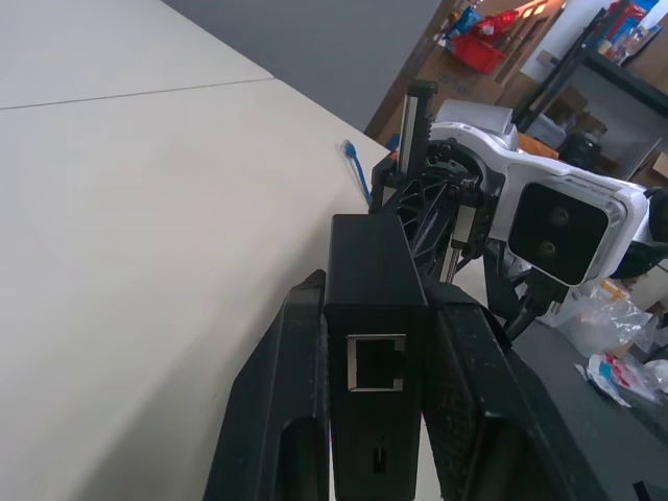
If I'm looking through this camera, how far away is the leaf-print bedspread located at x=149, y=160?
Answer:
I don't see a leaf-print bedspread.
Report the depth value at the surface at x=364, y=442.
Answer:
It's about 8.3 cm away.
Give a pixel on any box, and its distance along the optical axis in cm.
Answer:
x=371, y=283, 7.9 cm
